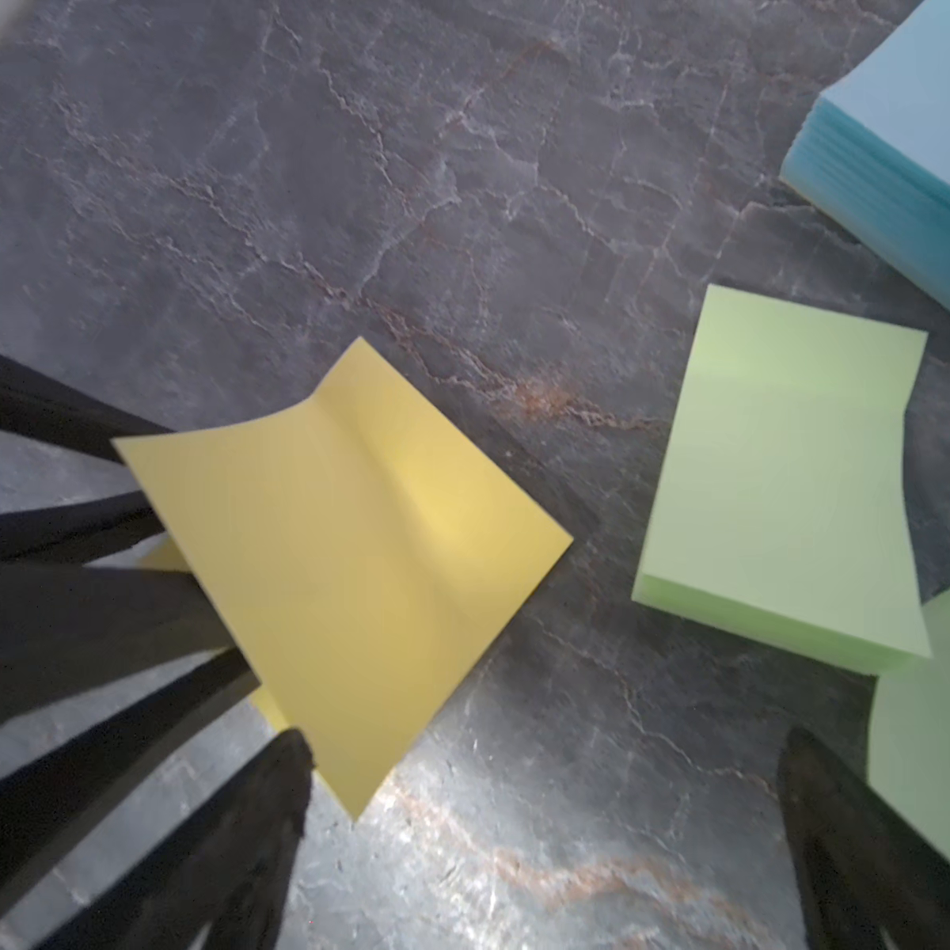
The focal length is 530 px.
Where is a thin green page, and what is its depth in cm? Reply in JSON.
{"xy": [780, 556], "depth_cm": 10.5}
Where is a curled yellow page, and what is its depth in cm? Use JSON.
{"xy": [410, 532], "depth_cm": 14.1}
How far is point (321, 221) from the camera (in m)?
0.160
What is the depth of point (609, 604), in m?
0.136
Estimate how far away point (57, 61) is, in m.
0.179
